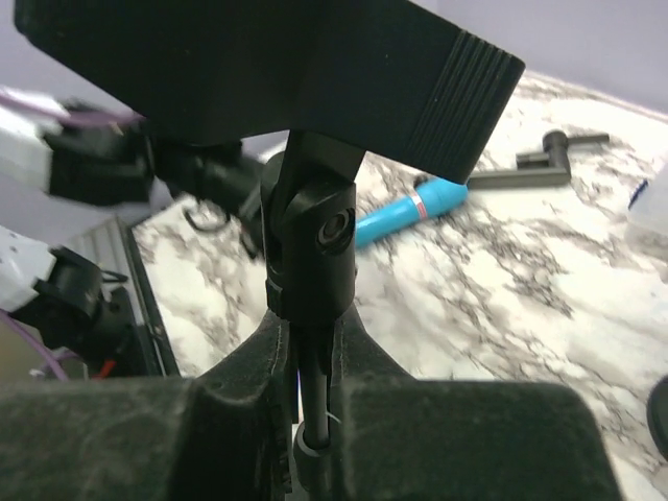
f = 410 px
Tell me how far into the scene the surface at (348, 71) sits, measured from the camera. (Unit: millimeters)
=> Around 70 mm
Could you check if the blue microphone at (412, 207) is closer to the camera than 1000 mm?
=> Yep
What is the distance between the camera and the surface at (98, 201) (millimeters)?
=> Around 339 mm
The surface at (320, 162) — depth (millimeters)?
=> Around 83 mm
